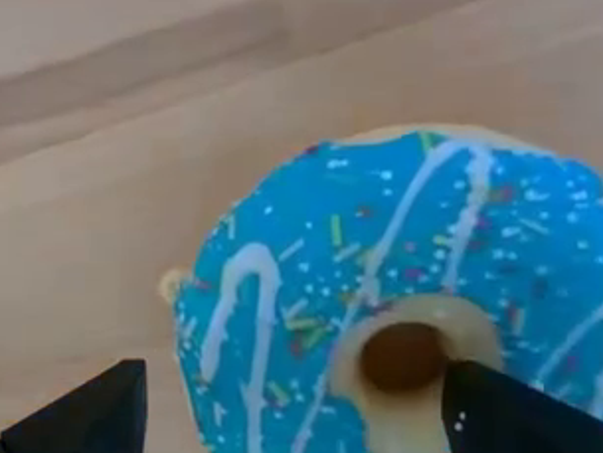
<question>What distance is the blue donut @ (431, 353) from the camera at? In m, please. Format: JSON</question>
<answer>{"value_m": 0.118}</answer>
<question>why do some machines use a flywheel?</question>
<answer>It stores rotational energy and smooths out changes in speed.</answer>
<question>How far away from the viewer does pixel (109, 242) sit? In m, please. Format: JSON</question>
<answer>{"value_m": 0.142}</answer>
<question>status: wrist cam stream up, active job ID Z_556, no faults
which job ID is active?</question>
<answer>Z_556</answer>
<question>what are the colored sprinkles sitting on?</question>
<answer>the blue icing</answer>
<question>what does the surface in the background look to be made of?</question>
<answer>light wood or wood-look laminate</answer>
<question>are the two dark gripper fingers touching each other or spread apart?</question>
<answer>spread apart</answer>
